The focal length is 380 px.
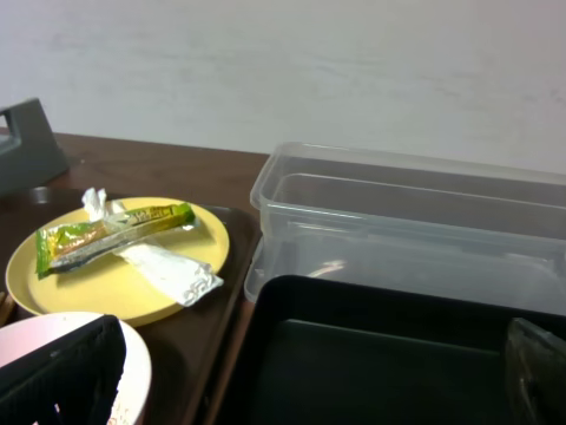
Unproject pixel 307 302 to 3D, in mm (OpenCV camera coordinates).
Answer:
(21, 75, 317)

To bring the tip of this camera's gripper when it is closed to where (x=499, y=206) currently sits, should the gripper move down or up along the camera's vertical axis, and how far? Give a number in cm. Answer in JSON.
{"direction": "up", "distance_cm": 4.1}

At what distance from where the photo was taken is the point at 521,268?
0.337 m

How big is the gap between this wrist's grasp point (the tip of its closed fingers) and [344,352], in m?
0.220

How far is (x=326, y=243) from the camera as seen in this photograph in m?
0.316

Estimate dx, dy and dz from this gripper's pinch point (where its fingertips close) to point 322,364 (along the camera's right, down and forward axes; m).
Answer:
(0.024, 0.080, 0.193)

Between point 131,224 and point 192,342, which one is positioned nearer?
point 192,342

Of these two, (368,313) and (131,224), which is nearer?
(368,313)

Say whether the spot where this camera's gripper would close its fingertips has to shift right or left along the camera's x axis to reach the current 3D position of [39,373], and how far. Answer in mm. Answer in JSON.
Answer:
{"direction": "left", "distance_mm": 49}

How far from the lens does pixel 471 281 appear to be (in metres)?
0.331

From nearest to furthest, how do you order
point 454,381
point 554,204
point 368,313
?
point 454,381, point 368,313, point 554,204

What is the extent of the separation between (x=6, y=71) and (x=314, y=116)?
482mm

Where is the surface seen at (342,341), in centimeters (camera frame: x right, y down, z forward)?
(4.9, 10.4, 30.6)

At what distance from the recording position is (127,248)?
0.351 metres

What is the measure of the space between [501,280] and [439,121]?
30.7 cm

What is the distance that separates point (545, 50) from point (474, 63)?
0.094 metres

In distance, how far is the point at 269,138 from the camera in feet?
2.024

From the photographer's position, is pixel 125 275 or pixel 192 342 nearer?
pixel 192 342

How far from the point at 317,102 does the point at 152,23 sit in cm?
25.9

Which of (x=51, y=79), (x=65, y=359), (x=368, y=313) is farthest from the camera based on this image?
(x=51, y=79)

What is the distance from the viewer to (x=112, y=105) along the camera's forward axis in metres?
0.621

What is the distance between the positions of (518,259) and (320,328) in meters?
0.184

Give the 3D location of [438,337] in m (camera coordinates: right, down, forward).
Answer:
(0.128, 0.102, 0.306)

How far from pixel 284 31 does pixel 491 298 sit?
1.404 ft

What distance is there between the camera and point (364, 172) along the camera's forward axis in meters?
0.386

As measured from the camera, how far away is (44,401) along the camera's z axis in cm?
7.2

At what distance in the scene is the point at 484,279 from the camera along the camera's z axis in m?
0.332
